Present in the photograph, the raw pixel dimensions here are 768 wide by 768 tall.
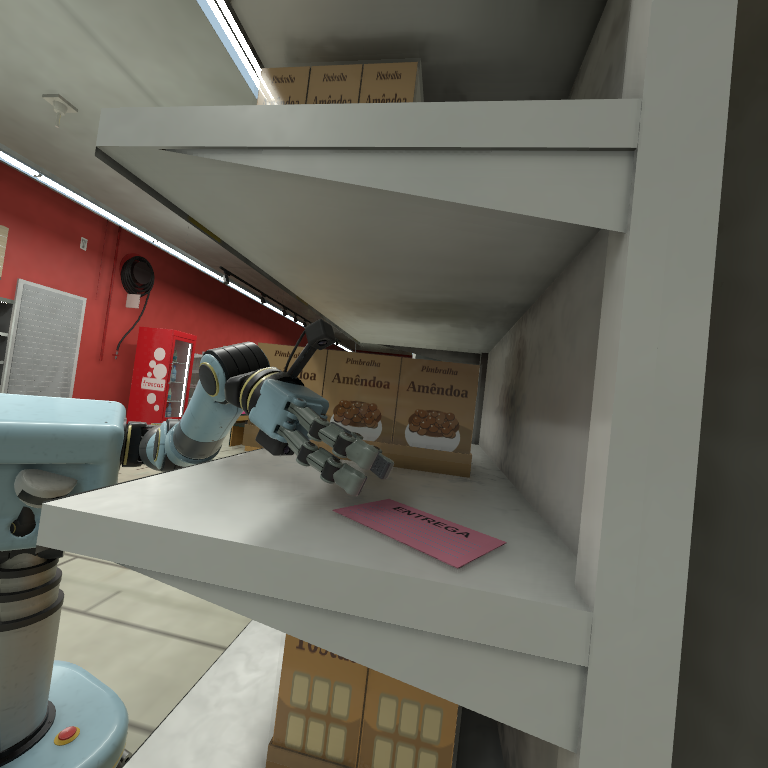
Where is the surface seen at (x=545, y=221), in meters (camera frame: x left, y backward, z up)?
(-0.137, -0.308, 0.137)

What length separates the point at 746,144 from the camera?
62.3 cm

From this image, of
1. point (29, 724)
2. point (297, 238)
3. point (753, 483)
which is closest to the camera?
point (297, 238)

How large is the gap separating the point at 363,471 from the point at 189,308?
29.665ft

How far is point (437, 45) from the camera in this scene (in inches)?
16.68

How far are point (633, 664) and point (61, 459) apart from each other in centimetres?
100.6

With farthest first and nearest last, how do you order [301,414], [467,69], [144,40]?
[144,40], [467,69], [301,414]

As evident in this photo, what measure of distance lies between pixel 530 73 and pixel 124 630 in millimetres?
2291

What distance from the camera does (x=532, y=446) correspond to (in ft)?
1.490

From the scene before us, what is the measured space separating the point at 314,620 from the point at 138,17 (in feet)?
12.713

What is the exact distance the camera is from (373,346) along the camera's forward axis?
1788.5cm

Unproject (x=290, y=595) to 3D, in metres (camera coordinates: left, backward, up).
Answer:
(0.060, -0.233, -0.136)

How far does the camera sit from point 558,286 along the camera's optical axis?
16.47 inches

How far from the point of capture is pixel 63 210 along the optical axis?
5.408 m

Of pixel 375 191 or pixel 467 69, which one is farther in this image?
pixel 467 69

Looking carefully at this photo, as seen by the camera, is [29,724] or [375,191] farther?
[29,724]

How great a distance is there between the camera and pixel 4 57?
2979 mm

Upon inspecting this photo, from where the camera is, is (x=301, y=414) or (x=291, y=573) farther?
(x=301, y=414)

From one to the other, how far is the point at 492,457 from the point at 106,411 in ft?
3.002

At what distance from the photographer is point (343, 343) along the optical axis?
18.082m

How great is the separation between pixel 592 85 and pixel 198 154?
394 mm

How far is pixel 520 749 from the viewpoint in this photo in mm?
369

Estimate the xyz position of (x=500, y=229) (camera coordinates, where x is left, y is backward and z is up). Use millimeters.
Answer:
(-106, -330, 140)
